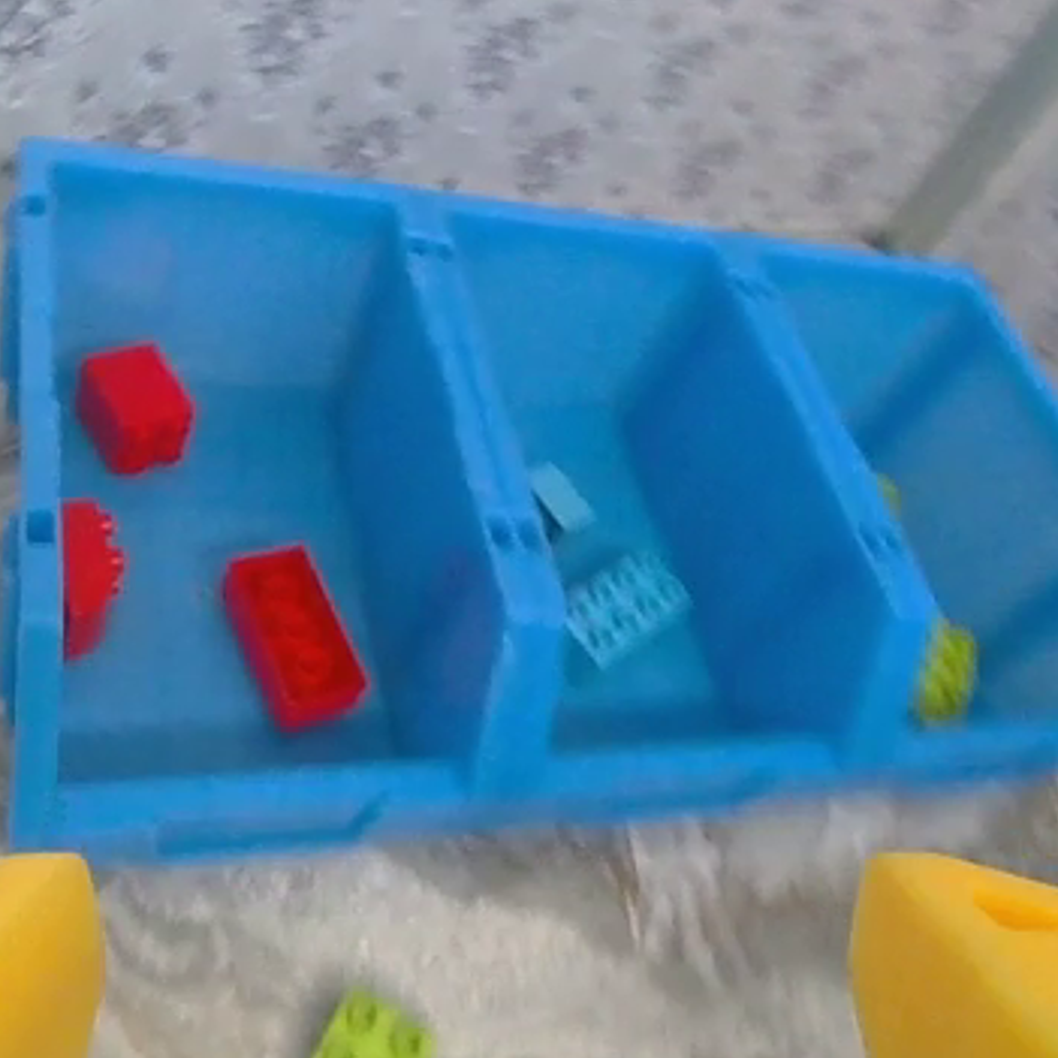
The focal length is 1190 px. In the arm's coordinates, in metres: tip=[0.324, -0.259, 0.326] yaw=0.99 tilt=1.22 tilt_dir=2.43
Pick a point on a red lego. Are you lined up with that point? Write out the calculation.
Red lego: pixel (299, 652)
Going straight down, the gripper lands: below the image
Offset right in the image ~ 0.028 m
Offset up in the image ~ 0.210 m
Image right, in the arm's axes = (cos(yaw), sin(yaw)) = (cos(0.99), sin(0.99)) = (0.549, 0.836)
Image up, in the arm's axes = (-sin(yaw), cos(yaw)) = (-0.836, 0.549)
Move = offset right * image right + offset up * image up = 0.028 * (0.549, 0.836) + 0.210 * (-0.836, 0.549) = (-0.160, 0.139) m
Goal = tip + move = (0.324, -0.259) + (-0.160, 0.139) = (0.164, -0.120) m
Length of the move = sqrt((-0.160)**2 + 0.139**2) = 0.212 m
Lined up (within 0.02 m)? 0.212 >= 0.02, so no
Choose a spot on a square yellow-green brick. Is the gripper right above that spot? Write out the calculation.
Square yellow-green brick: pixel (372, 1053)
Going straight down, the gripper lands: below the image
Offset right in the image ~ 0.066 m
Offset up in the image ~ 0.078 m
Image right, in the arm's axes = (cos(yaw), sin(yaw)) = (cos(0.99), sin(0.99)) = (0.549, 0.836)
Image up, in the arm's axes = (-sin(yaw), cos(yaw)) = (-0.836, 0.549)
Move = offset right * image right + offset up * image up = 0.066 * (0.549, 0.836) + 0.078 * (-0.836, 0.549) = (-0.029, 0.098) m
Goal = tip + move = (0.324, -0.259) + (-0.029, 0.098) = (0.295, -0.161) m
Length of the move = sqrt((-0.029)**2 + 0.098**2) = 0.102 m
Lined up (within 0.02 m)? 0.102 >= 0.02, so no
